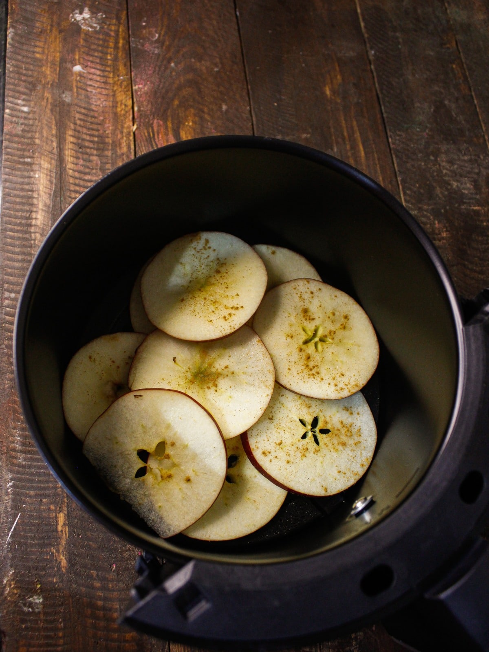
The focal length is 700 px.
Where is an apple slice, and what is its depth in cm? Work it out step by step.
Position in the image: (159, 457)
Endpoints: (114, 402), (204, 512)
Size in pixels = √((204 - 114)² + (512 - 402)²) = 142 px
True size ≈ 7.0 cm
Distance from the camera = focal length · true size / size in pixels = 700 · 7.0 / 142 = 34.5 cm
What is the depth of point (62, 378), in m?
0.367
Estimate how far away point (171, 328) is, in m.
0.370
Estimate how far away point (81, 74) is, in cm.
43.8
